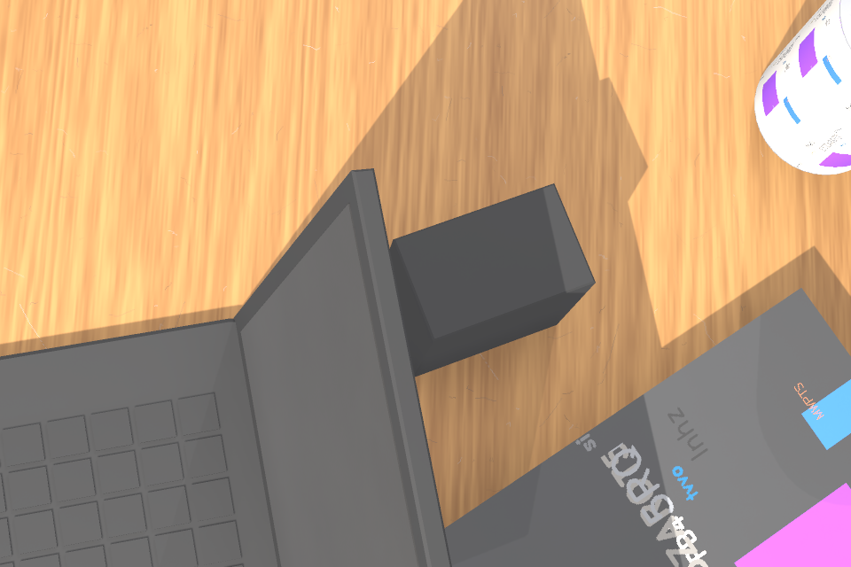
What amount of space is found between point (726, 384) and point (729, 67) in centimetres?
16.8

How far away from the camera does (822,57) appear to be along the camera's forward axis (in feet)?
2.211

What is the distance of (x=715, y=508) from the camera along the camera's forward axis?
2.242 feet

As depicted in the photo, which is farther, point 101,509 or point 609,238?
point 609,238

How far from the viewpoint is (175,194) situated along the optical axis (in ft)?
2.370

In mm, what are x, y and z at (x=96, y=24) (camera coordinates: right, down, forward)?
(-155, -122, 738)

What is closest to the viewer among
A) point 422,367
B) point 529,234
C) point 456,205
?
point 529,234

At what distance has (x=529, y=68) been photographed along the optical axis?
2.483 ft

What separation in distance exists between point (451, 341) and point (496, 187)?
116 millimetres

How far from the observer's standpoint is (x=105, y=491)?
2.213 ft

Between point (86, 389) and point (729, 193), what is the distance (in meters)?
0.316

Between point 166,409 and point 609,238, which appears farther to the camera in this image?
point 609,238

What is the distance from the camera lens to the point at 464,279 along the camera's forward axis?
639 millimetres

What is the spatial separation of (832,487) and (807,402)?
3.9 cm

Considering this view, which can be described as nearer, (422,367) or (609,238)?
(422,367)

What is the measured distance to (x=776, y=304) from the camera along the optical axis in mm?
709

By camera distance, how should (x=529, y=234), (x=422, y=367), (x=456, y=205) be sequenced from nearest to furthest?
1. (x=529, y=234)
2. (x=422, y=367)
3. (x=456, y=205)

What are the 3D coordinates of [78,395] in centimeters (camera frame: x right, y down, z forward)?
(-15.2, 4.9, 68.4)

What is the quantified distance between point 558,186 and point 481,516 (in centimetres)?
16.8

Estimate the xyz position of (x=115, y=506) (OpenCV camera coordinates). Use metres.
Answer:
(-0.134, 0.096, 0.674)

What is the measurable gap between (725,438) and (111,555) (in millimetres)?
273

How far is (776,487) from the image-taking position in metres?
0.689

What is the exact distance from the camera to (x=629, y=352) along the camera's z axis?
2.392 feet
